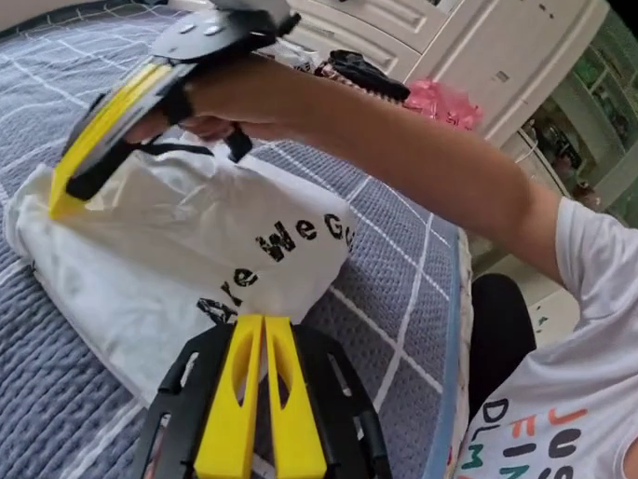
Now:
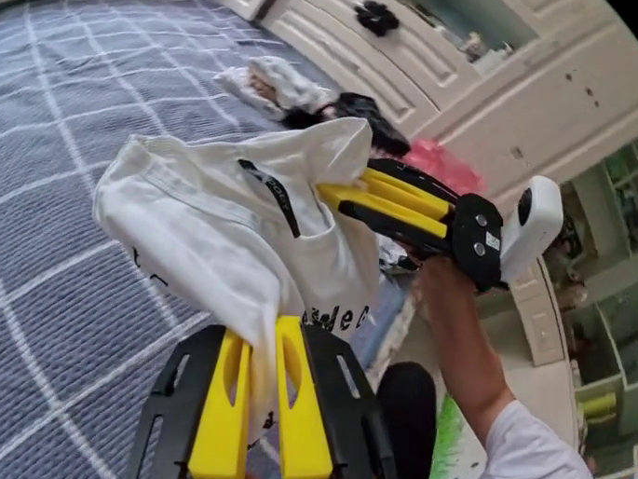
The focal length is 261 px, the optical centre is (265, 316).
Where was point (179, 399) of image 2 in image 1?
on the gripper
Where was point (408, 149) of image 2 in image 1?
[408, 92]
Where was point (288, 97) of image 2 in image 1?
[290, 58]
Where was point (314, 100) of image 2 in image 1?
[310, 60]
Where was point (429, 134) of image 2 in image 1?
[421, 75]
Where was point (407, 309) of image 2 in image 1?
[460, 234]
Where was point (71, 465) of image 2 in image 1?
hidden
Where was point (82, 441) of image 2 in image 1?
hidden
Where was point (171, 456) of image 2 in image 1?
on the gripper
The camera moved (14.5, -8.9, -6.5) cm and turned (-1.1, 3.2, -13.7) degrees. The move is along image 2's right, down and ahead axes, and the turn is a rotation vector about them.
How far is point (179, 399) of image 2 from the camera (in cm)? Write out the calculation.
Same point in image 1: it moves with the camera, so can't triangulate
Estimated depth ≈ 7.8 cm
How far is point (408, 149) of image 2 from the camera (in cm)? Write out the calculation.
Same point in image 1: (408, 92)
Lens distortion: too large to triangulate
Estimated depth ≈ 70.8 cm
